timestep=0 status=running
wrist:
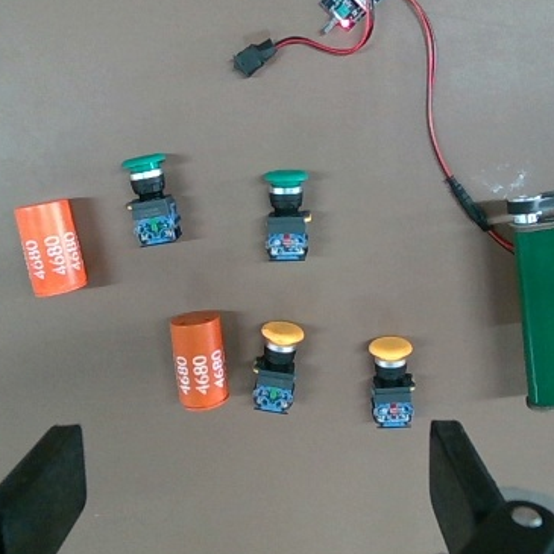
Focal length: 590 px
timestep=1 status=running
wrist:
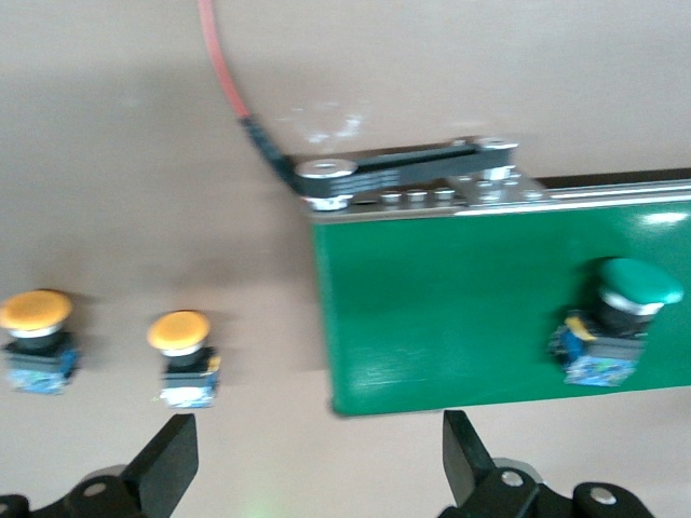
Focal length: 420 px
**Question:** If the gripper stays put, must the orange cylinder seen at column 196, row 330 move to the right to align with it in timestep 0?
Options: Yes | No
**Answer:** Yes

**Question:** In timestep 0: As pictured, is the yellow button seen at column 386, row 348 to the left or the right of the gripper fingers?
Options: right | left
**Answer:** right

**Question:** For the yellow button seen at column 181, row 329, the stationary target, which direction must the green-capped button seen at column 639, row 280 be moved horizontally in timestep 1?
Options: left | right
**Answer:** left

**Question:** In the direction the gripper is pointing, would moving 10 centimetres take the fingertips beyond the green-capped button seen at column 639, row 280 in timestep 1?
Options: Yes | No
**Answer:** Yes

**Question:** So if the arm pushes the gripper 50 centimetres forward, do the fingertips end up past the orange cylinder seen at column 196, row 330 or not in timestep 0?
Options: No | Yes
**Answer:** Yes

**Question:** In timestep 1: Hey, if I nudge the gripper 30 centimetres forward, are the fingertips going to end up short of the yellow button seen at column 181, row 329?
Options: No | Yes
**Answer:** No

